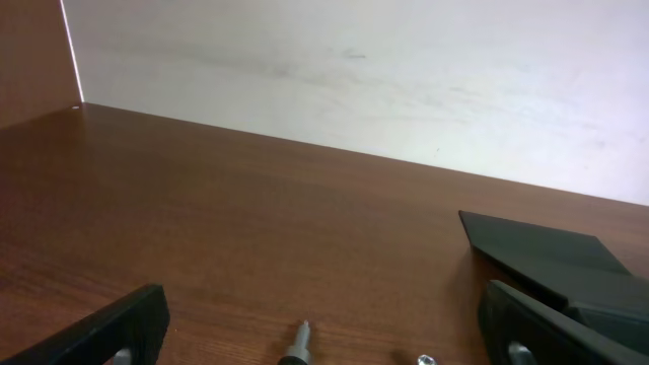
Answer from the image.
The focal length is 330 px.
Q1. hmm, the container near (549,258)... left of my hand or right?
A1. I'd say right.

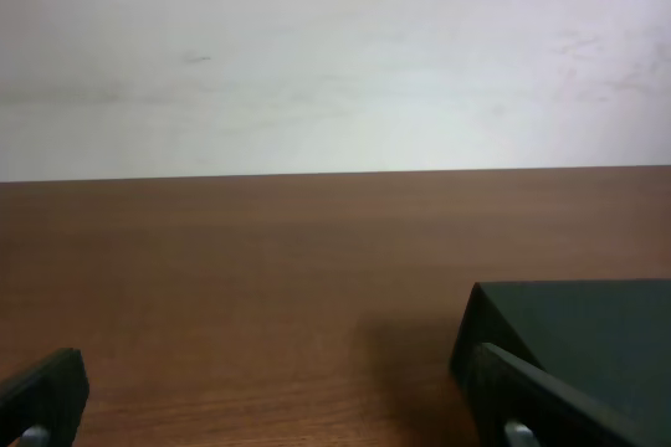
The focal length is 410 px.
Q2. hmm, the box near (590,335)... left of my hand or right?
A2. I'd say right.

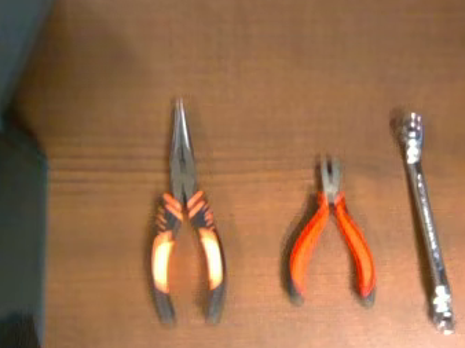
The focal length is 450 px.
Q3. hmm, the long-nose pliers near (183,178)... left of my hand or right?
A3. I'd say left.

